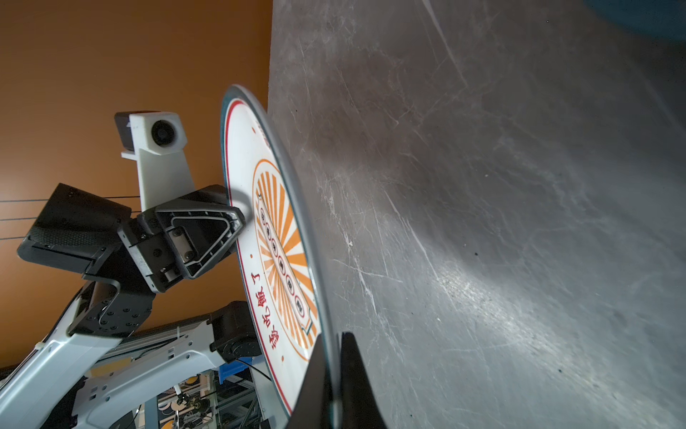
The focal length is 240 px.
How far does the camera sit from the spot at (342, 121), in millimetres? 322
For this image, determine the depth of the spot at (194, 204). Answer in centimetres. 19.4
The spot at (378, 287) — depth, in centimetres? 27.8
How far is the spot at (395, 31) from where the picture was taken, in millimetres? 237
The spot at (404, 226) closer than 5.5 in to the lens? no
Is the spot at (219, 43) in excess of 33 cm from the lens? yes
